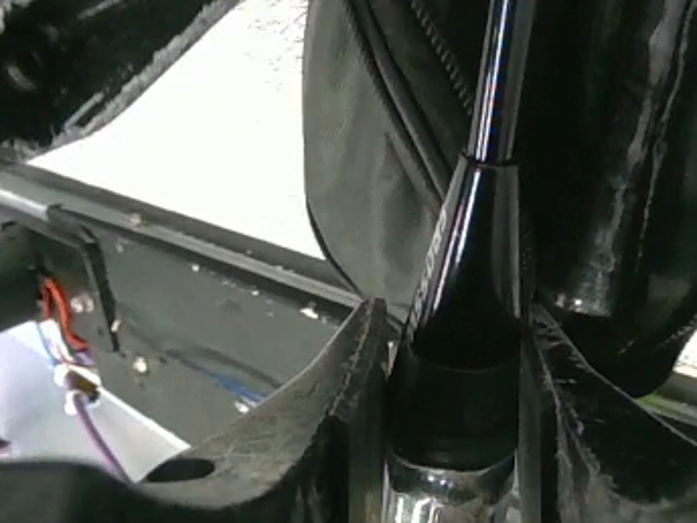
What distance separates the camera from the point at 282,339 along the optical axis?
1.148 ft

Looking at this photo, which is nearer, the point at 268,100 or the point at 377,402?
the point at 377,402

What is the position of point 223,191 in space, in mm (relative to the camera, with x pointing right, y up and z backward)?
(-52, 30, -347)

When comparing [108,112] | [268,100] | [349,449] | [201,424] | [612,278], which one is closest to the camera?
[349,449]

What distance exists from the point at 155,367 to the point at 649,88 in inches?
14.61

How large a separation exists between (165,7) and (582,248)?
9.5 cm

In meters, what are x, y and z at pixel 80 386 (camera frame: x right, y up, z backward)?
(-0.181, -0.084, -0.576)

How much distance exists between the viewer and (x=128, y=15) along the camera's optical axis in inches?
4.08

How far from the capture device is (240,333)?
376 millimetres

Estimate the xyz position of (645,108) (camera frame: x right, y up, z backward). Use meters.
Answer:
(0.058, 0.030, -0.147)

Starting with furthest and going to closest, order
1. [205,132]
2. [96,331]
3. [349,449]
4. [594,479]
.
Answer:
1. [96,331]
2. [205,132]
3. [349,449]
4. [594,479]

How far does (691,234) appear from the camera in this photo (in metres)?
0.16

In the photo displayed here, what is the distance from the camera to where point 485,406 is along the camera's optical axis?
12.7 cm

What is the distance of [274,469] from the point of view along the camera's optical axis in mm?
76

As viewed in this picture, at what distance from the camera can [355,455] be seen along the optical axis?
9.0cm

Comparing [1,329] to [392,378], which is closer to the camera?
[392,378]

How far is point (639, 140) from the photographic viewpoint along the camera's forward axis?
0.15 m

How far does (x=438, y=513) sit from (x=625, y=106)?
83mm

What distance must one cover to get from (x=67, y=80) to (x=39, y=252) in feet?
1.45

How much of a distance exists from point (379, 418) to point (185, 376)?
13.18 inches

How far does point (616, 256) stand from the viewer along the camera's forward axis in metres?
0.16

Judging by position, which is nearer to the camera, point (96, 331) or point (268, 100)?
point (268, 100)

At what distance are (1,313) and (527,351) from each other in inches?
18.78
